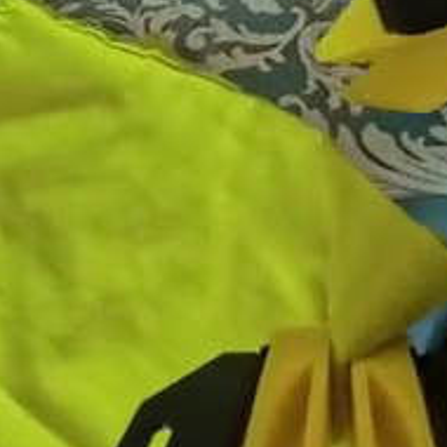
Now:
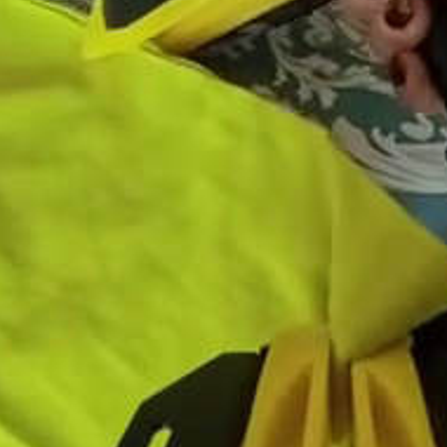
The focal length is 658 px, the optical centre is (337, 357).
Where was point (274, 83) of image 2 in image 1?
[304, 93]
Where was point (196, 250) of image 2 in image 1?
[231, 260]
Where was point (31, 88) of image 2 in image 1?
[70, 110]
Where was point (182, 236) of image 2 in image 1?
[218, 247]
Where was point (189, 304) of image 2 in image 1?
[212, 310]
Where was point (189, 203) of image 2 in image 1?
[223, 215]
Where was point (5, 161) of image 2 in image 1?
[49, 181]
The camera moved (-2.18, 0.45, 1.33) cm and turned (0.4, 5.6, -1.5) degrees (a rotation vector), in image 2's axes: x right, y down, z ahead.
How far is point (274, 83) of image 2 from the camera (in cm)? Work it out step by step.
Match in image 1: (304, 93)
Lens distortion: too large to triangulate
Estimated depth ≈ 50.2 cm
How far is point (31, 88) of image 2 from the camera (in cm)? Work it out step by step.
Match in image 1: (70, 110)
Lens distortion: too large to triangulate
Estimated depth ≈ 44.4 cm
